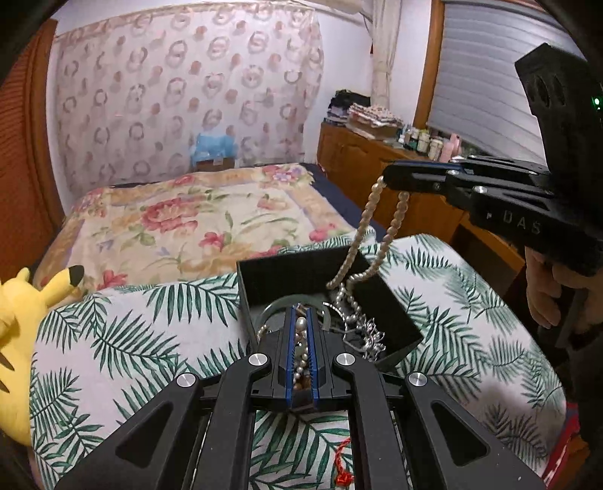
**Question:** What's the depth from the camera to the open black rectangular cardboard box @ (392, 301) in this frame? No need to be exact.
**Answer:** 20 cm.

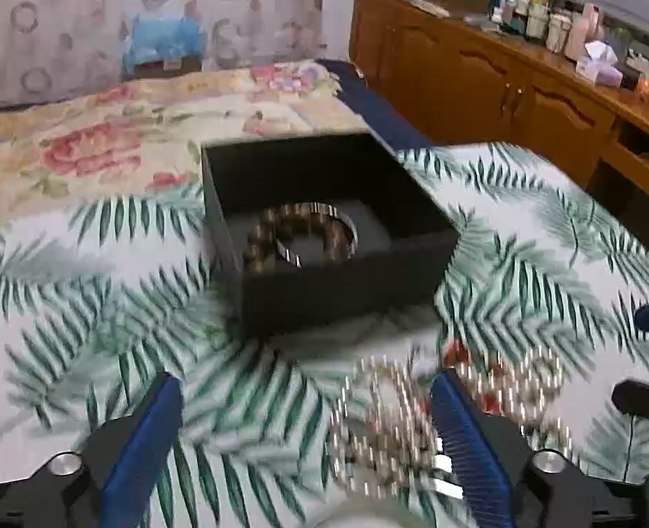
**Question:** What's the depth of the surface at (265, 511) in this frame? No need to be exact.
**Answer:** 17 cm.

